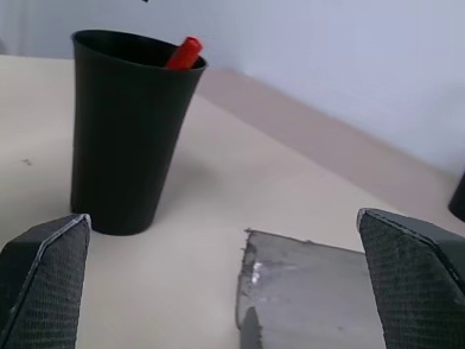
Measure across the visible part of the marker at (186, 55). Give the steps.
Actual size ≈ 1.9 cm
Opposite edges: (177, 69), (197, 39)
Size in the image = √((197 − 177)² + (69 − 39)²) = 36 px
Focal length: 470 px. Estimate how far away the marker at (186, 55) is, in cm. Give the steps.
Distance = focal length × actual size / size in the image = 470 × 1.9 / 36 = 24.8 cm
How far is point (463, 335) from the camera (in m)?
0.065
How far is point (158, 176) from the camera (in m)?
0.298
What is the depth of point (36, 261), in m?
0.072
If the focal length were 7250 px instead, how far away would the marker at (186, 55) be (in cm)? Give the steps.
Distance = focal length × actual size / size in the image = 7250 × 1.9 / 36 = 382.6 cm
